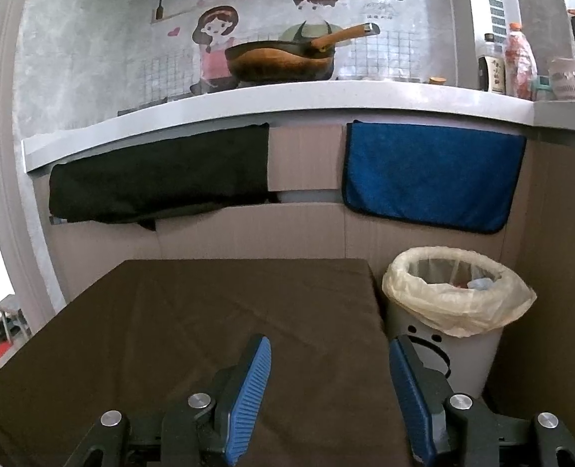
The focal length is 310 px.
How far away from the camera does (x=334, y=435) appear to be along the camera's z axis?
239 millimetres

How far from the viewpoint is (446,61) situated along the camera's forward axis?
92.7 cm

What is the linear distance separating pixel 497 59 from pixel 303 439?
1.025 m

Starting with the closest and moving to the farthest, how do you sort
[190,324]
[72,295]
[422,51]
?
[190,324], [72,295], [422,51]

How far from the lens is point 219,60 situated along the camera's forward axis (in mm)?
1079

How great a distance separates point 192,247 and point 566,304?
79.9 centimetres

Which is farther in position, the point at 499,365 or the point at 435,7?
the point at 435,7

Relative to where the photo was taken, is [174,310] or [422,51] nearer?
[174,310]

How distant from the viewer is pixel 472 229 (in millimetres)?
566

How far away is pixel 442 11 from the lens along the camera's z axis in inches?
33.55

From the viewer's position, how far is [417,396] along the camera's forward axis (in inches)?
2.86

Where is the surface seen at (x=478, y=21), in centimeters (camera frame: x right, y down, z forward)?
(58.6, -73.1, 69.1)

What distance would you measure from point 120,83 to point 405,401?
152.1cm

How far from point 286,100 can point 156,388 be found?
0.506 m

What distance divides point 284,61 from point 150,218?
0.494m

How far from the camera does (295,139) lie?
583 millimetres

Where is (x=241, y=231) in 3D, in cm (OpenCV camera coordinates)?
(-10.0, -0.6, 66.5)

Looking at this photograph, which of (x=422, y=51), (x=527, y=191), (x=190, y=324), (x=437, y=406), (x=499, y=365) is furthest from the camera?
(x=422, y=51)

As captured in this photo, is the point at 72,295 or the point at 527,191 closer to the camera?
the point at 527,191

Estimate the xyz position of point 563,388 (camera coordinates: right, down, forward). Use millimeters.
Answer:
(498, 276, 336)

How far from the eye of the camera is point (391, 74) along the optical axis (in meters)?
0.990

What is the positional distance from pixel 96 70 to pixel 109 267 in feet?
2.758

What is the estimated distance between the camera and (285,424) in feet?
0.849
